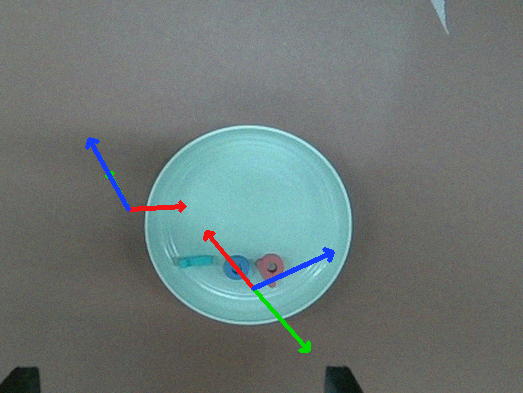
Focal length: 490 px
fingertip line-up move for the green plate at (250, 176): Right by 0.045 m, up by 0.052 m.
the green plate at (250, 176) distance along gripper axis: 0.318 m.
